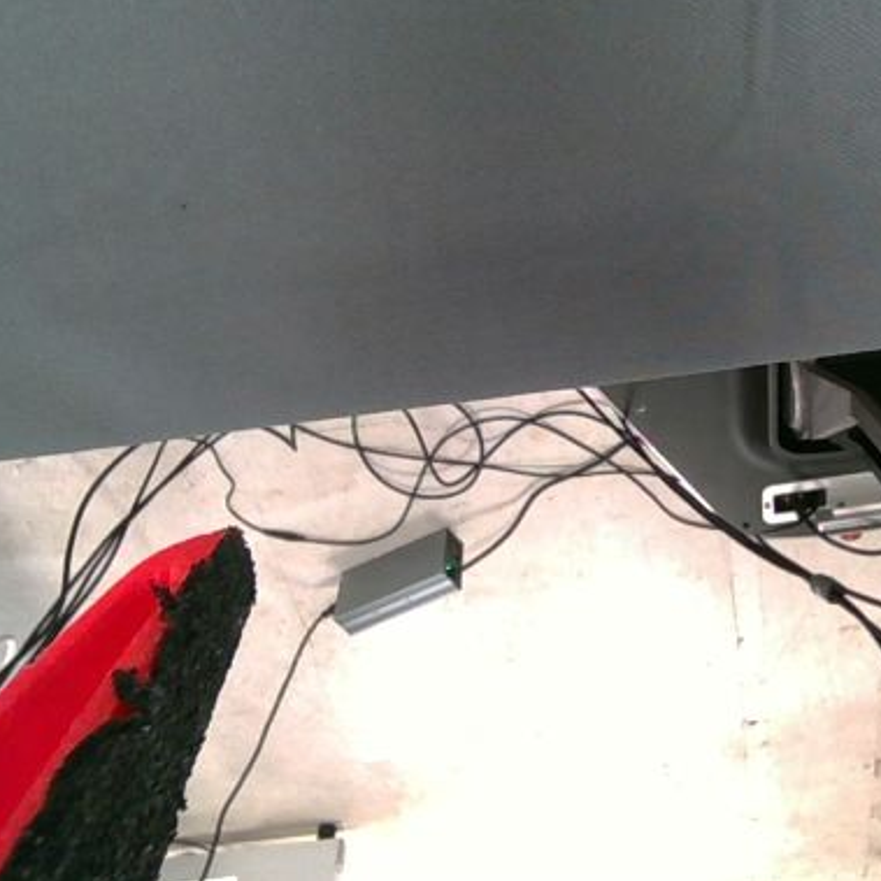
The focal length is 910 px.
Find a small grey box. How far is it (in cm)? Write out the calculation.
Position in the image: (410, 575)
Endpoints: (335, 607), (461, 554)
Size in the image = sqrt((461 - 335)**2 + (607 - 554)**2) = 137 px
Actual size ~ 21.9 cm
Depth = focal length * actual size / size in the image = 910 * 21.9 / 137 = 145.5 cm
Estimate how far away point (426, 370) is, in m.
0.222
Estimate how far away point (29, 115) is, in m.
0.181
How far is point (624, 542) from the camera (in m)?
1.465
